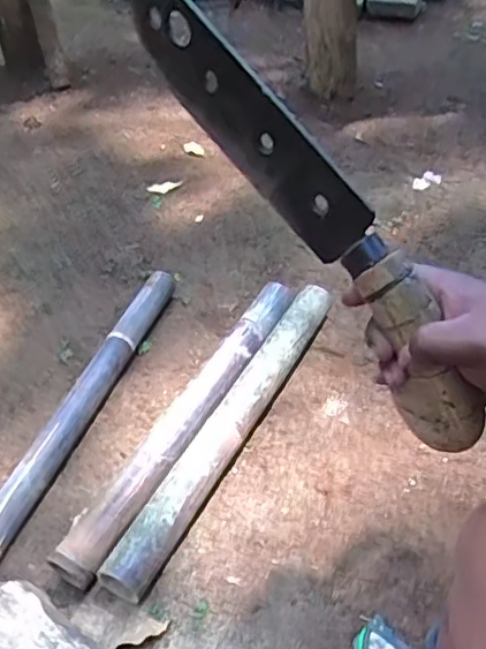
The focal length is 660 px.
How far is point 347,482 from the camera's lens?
106.4 cm

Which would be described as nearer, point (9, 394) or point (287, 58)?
point (9, 394)

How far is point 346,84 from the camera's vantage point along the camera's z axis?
2205mm

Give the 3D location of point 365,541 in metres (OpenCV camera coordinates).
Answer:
(0.187, 0.330, 0.977)

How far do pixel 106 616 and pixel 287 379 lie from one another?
53.9 cm

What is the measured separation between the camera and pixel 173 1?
0.422 m

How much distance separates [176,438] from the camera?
43.15 inches

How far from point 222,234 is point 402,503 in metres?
0.867

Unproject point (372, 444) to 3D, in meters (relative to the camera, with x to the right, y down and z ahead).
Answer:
(0.221, 0.205, 1.112)

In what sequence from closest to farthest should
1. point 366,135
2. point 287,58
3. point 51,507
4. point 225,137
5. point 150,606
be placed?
point 225,137
point 150,606
point 51,507
point 366,135
point 287,58

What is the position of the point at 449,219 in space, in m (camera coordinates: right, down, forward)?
(0.497, -0.248, 1.622)

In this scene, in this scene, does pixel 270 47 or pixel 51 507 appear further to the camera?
pixel 270 47

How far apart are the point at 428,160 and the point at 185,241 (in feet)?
2.303

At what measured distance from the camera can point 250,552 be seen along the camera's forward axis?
0.969m

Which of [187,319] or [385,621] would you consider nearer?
[385,621]

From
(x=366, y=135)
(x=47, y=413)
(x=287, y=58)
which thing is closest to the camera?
(x=47, y=413)

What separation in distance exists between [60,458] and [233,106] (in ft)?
2.666

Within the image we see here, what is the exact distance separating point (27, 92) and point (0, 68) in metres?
0.164

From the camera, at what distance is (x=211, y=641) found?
86.5 centimetres

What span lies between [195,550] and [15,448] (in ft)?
1.369

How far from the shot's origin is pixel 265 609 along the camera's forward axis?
895mm

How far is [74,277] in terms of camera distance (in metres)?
1.569

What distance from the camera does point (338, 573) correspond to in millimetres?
933
